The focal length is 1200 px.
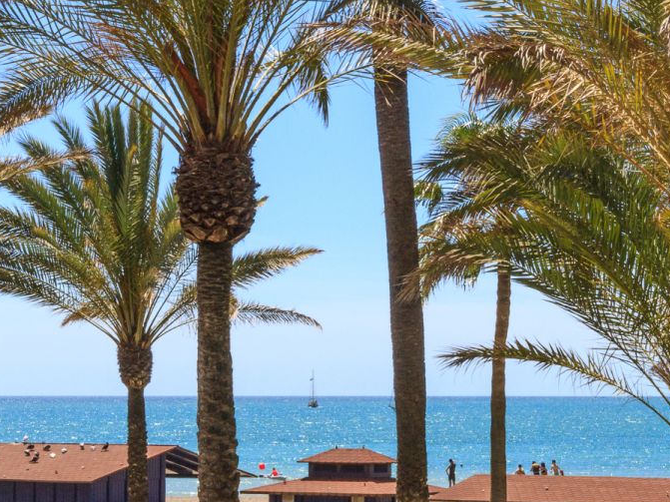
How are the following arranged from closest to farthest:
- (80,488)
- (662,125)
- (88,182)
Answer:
(662,125)
(88,182)
(80,488)

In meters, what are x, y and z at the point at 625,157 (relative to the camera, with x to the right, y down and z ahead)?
(2.19, -0.71, 9.06)

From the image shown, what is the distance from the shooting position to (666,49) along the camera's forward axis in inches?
274

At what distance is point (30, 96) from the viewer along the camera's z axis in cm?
1314

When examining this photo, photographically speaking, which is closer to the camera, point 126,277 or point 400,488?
point 400,488

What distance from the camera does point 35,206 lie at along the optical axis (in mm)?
18624

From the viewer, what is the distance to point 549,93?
321 inches

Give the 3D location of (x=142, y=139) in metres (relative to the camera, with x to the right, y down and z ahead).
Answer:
(-3.00, -1.74, 19.05)

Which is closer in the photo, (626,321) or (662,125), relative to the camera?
(662,125)

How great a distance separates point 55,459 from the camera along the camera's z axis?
25.9 meters

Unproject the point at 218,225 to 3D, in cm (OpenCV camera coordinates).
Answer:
(-93, -20, 966)

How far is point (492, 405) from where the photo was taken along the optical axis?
17291 millimetres

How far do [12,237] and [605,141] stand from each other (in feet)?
38.1

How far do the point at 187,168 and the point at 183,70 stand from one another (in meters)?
0.77

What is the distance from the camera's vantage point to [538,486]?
21.4m

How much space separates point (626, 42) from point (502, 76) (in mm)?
1343

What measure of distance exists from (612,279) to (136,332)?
10.5 metres

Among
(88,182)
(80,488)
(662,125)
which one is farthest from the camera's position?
(80,488)

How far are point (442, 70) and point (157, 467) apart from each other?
17907 mm

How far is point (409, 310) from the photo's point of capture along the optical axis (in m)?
11.7

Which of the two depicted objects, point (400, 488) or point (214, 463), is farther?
point (400, 488)

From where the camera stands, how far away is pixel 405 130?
12.1 meters

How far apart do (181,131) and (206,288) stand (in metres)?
1.32
